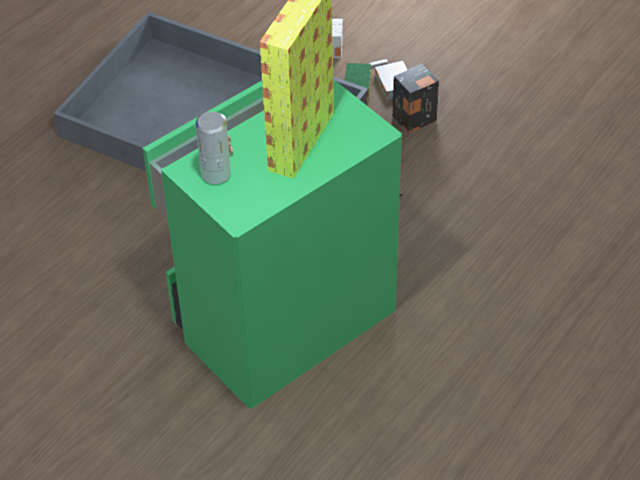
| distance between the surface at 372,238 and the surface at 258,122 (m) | 0.32 |
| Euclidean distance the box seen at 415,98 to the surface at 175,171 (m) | 0.87 |
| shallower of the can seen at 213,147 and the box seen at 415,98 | can |
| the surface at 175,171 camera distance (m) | 2.64 |
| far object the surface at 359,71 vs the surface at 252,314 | surface at 359,71 |
